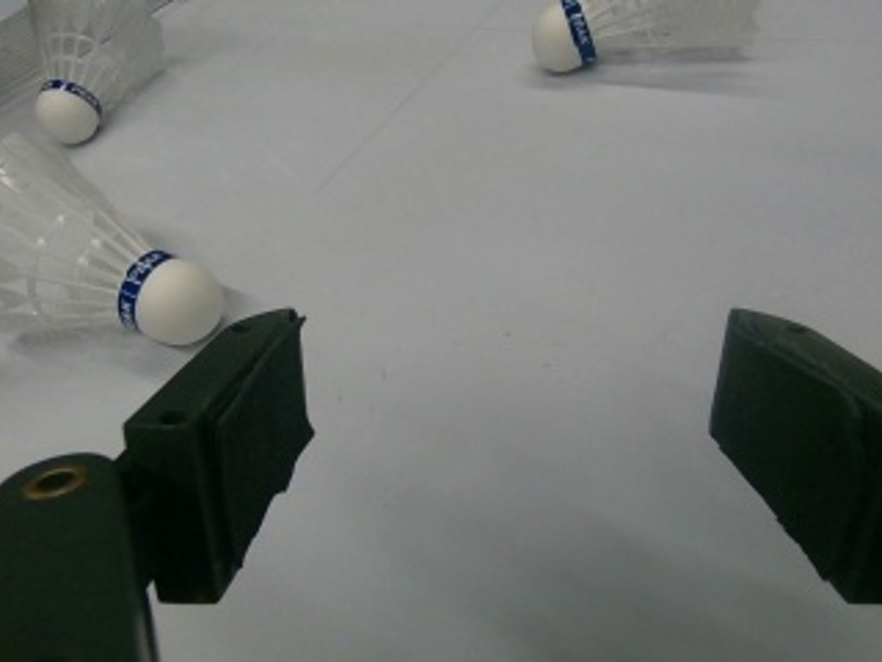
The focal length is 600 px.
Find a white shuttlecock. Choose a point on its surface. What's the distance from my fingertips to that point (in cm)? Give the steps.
Where the fingertips would meet: at (509, 366), depth ≈ 11.2 cm
White shuttlecock: at (34, 266), depth ≈ 16.7 cm
Forward = object depth - fingertip depth = 16.7 - 11.2 = 5.5 cm
Right of the fingertips ≈ -12.9 cm
Down from the fingertips ≈ -2.5 cm
Distance = √(forward² + right² + down²) = √(5.5² + (-12.9)² + (-2.5)²) = 14.2 cm
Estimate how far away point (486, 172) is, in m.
0.21
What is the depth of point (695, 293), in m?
0.16
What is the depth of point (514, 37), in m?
0.28
